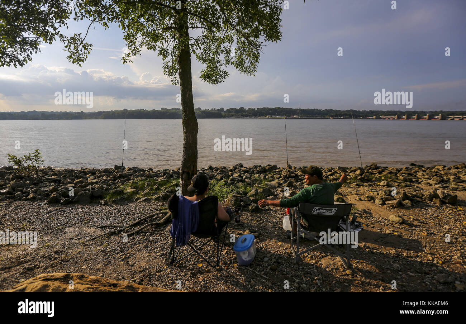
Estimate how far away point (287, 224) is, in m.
4.660
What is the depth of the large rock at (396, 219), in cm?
538.7
